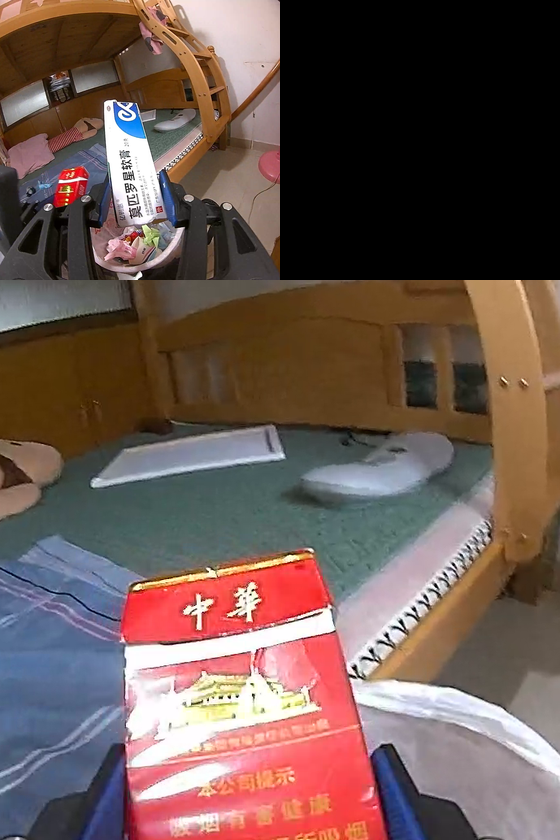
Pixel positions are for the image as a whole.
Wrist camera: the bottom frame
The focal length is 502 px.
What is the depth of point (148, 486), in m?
1.135
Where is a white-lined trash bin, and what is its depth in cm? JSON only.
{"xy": [556, 783], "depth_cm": 25.4}
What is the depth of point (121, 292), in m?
1.614
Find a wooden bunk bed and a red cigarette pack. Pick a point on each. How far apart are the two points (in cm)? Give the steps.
Wooden bunk bed: pixel (516, 376), depth ≈ 59.9 cm
Red cigarette pack: pixel (247, 734), depth ≈ 11.1 cm
Gap in the image plane ≈ 56.2 cm
Depth gap = 59.9 - 11.1 = 48.8 cm
Distance = √(gap in the image plane² + depth gap²) = √(56.2² + 48.8²) = 74.4 cm
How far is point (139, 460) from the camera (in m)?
1.393
